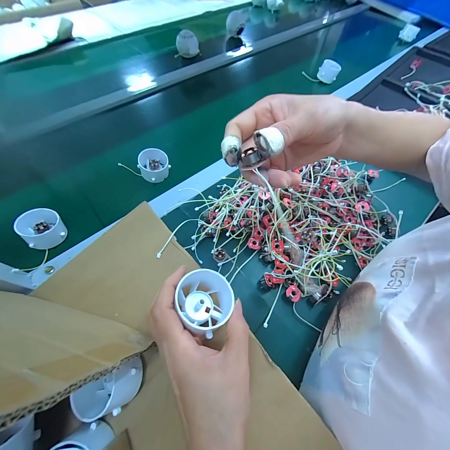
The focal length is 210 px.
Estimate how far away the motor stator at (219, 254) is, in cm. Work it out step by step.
Opposite edges: (215, 249), (224, 261)
True size ~ 2.2 cm
Apparent size = sqrt((224 - 215)**2 + (261 - 249)**2) = 15 px
Distance = focal length * true size / apparent size = 210 * 2.2 / 15 = 30.8 cm
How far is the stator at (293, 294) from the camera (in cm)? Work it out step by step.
Opposite edges: (294, 284), (294, 302)
True size ~ 2.4 cm
Apparent size = 302 - 284 = 18 px
Distance = focal length * true size / apparent size = 210 * 2.4 / 18 = 28.0 cm
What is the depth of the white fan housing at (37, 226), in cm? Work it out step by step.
Opposite edges: (13, 229), (67, 229)
True size ~ 7.9 cm
Apparent size = 67 - 13 = 54 px
Distance = focal length * true size / apparent size = 210 * 7.9 / 54 = 30.7 cm
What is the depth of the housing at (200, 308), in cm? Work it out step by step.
Opposite edges: (207, 268), (208, 339)
True size ~ 6.4 cm
Apparent size = sqrt((208 - 207)**2 + (339 - 268)**2) = 71 px
Distance = focal length * true size / apparent size = 210 * 6.4 / 71 = 18.9 cm
